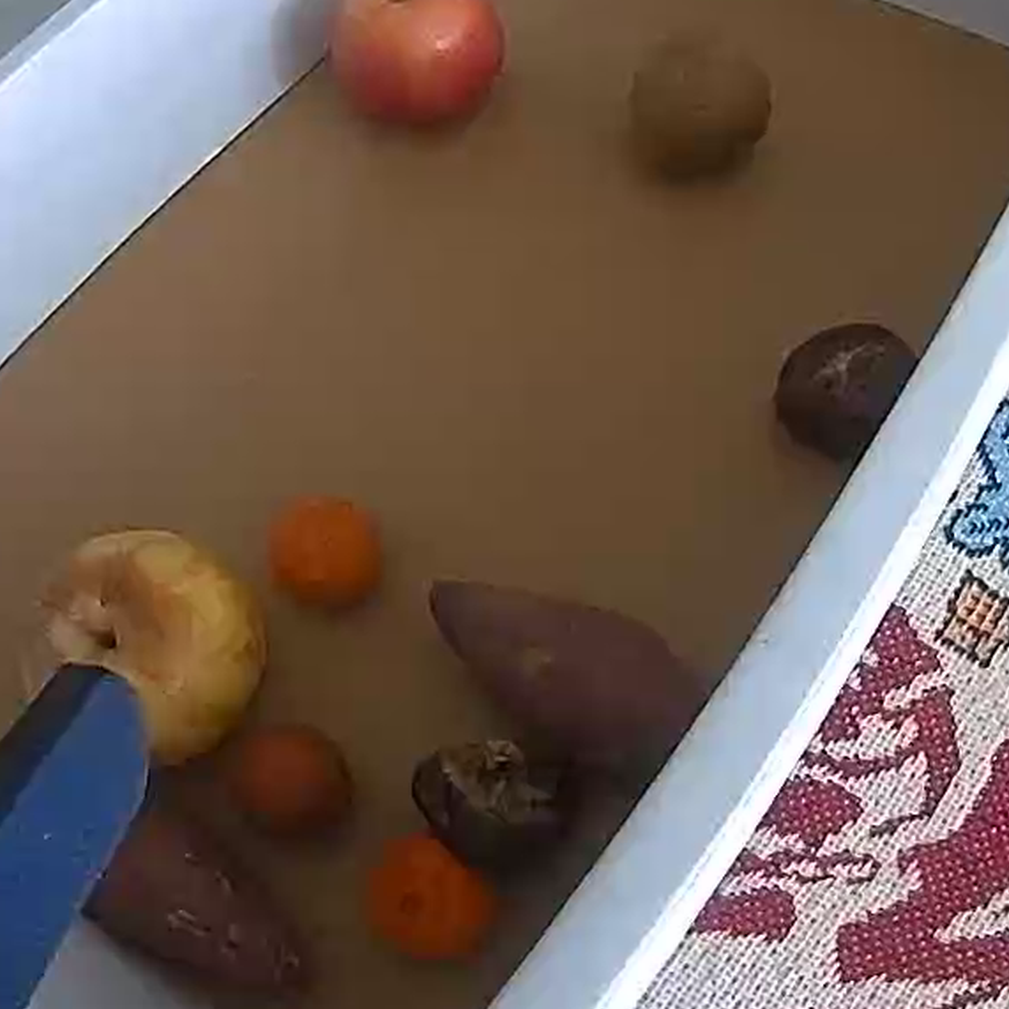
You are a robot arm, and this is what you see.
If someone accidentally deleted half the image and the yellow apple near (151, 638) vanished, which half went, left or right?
left
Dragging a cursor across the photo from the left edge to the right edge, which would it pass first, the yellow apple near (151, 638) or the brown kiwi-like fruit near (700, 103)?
the yellow apple
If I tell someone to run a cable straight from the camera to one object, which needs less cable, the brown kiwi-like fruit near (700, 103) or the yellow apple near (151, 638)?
the yellow apple
